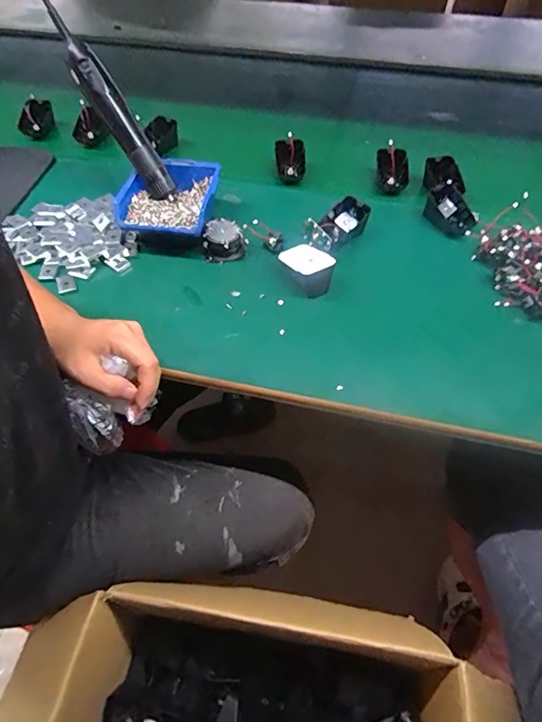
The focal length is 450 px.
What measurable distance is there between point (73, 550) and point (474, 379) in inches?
19.03

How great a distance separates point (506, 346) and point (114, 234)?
19.58 inches

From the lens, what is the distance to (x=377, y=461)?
116.5 centimetres

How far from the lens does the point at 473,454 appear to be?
1.085m

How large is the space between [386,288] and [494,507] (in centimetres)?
74.2

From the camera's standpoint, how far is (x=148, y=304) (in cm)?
54.7

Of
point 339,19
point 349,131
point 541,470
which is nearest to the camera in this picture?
point 349,131

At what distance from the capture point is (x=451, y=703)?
430 mm

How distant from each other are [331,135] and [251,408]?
0.743 metres

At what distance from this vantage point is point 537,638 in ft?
1.597

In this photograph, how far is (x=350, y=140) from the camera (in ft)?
2.555

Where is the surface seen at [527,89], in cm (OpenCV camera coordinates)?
(53.8, -57.2, 95.6)

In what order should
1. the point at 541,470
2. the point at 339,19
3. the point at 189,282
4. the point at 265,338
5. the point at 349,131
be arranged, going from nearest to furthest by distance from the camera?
1. the point at 265,338
2. the point at 189,282
3. the point at 349,131
4. the point at 541,470
5. the point at 339,19

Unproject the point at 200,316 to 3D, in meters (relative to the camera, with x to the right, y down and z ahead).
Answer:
(-0.082, -0.052, 0.529)

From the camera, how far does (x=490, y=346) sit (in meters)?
0.516

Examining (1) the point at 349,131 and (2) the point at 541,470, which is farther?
(2) the point at 541,470

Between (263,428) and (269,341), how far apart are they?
784mm

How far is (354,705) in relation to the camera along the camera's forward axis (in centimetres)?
53.2

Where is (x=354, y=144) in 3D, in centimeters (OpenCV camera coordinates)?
(14.2, -36.8, 77.2)

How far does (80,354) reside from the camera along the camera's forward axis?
16.33 inches

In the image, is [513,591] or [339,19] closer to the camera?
[513,591]

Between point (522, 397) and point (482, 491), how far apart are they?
698mm

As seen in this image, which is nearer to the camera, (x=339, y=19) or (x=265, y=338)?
(x=265, y=338)
